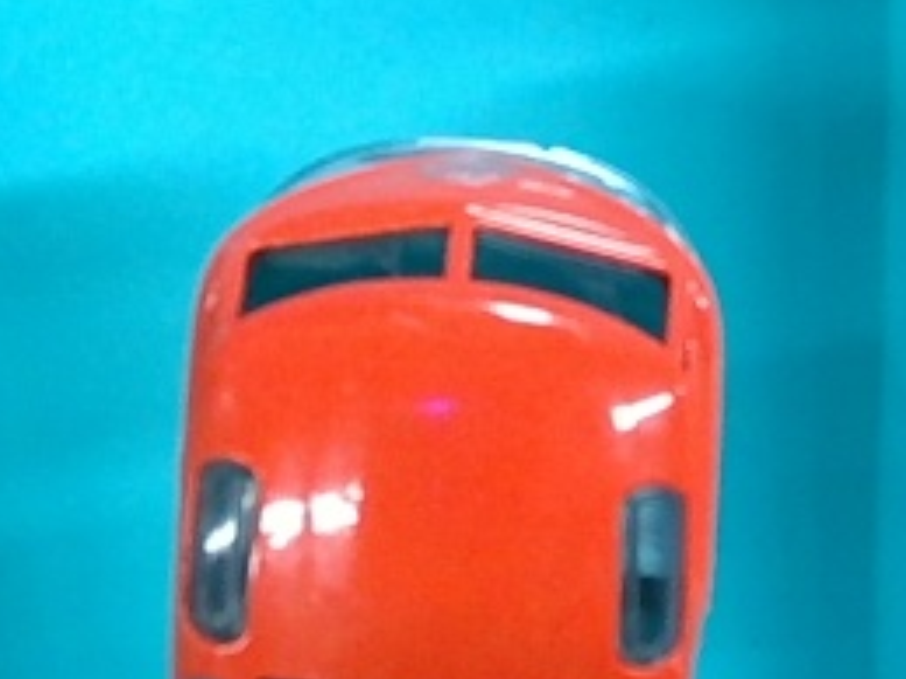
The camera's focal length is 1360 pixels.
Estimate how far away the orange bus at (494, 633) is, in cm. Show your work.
Physical size ≈ 4.4 cm
Edges: (178, 616), (698, 644)
Apparent size = √((698 - 178)² + (644 - 616)²) = 521 px
Depth = focal length × physical size / apparent size = 1360 × 4.4 / 521 = 11.5 cm
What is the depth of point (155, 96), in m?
0.212
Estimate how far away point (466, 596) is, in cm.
10.9
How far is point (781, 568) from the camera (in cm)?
27.2
